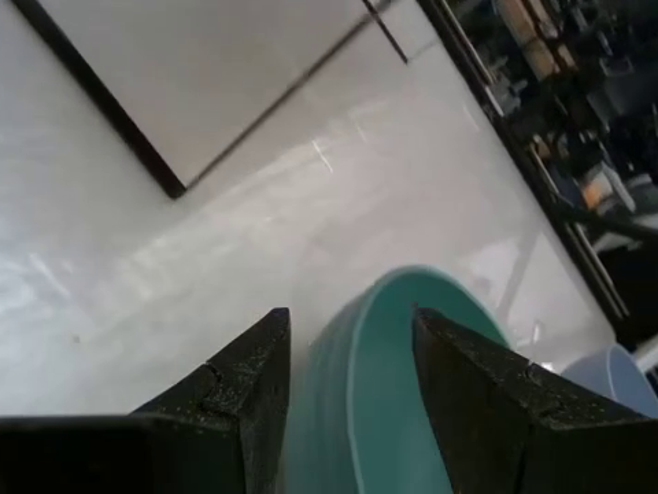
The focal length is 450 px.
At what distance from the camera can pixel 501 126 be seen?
0.679m

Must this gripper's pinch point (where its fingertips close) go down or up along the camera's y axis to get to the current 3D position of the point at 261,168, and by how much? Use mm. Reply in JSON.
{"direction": "up", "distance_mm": 68}

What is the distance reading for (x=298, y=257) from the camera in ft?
0.860

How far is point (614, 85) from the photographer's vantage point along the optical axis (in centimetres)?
62.0

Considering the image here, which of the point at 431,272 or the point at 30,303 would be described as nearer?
the point at 30,303

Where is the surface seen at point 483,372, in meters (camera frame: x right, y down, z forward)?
(0.025, 0.020, 0.072)

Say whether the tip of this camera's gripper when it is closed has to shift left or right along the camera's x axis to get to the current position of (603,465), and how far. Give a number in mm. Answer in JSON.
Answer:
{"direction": "right", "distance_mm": 23}

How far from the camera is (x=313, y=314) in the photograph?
0.253 meters

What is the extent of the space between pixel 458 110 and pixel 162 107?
463mm

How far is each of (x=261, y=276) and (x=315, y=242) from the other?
2.17 inches

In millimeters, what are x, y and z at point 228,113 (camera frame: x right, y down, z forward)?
(-60, -80, 263)

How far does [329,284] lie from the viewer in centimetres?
27.3

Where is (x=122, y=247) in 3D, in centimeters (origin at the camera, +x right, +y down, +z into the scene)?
(-8.7, 0.0, 18.3)

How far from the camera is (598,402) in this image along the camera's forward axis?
0.063 meters

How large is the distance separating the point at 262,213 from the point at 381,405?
12.9 cm

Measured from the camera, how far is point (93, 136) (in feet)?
0.633

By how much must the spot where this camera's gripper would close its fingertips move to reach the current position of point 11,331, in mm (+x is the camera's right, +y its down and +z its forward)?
(-112, 8, 33)

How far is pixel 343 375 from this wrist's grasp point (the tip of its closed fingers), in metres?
0.049

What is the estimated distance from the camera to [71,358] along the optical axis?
0.153 meters

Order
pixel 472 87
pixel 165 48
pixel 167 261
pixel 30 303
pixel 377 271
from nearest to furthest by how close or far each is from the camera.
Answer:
pixel 30 303, pixel 167 261, pixel 165 48, pixel 377 271, pixel 472 87

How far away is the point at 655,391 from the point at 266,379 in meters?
0.809

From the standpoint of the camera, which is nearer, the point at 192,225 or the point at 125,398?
the point at 125,398

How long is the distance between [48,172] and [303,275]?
13.8 centimetres

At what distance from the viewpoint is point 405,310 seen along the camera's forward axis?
244 millimetres

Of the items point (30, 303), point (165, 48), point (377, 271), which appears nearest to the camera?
point (30, 303)

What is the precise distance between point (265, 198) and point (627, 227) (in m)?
0.602

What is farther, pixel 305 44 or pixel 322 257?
pixel 305 44
